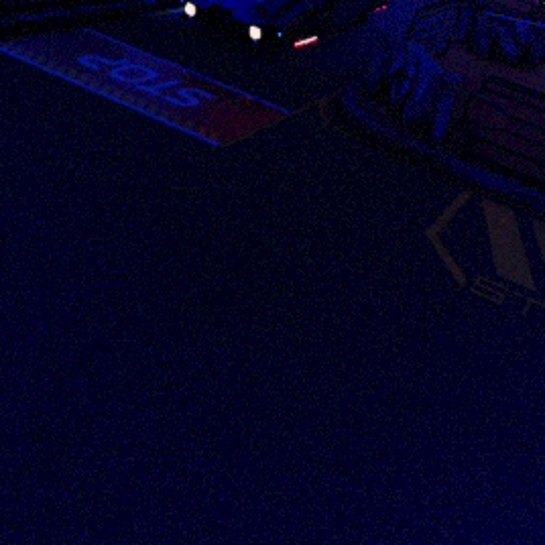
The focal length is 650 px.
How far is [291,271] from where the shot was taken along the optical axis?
675 cm

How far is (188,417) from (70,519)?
3.41 ft

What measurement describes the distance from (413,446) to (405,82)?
272 inches

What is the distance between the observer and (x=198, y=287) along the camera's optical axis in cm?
637

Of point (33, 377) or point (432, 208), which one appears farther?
point (432, 208)

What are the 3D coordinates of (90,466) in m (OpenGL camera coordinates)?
(-1.15, -1.28, -4.72)

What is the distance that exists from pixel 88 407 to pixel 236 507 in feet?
4.45

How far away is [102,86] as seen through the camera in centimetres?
981

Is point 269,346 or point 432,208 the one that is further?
point 432,208

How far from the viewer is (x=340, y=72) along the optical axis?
473 inches

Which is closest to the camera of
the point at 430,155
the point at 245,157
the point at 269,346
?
the point at 269,346

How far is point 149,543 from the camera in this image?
169 inches

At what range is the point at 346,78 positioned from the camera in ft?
38.7

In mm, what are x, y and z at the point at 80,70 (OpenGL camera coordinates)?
(-2722, 3017, -10176)

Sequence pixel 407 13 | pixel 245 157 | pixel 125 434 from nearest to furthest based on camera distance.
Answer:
pixel 125 434 → pixel 245 157 → pixel 407 13

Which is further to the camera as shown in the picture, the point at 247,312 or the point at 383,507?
the point at 247,312

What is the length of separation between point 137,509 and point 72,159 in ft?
15.5

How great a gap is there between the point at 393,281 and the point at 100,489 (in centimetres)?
351

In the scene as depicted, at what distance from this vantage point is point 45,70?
9.98m

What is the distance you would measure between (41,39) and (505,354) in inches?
346

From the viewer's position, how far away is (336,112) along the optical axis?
10371 mm

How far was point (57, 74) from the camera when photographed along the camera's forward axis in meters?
9.93

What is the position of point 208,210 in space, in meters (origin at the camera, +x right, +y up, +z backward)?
(-0.64, 0.71, -7.49)
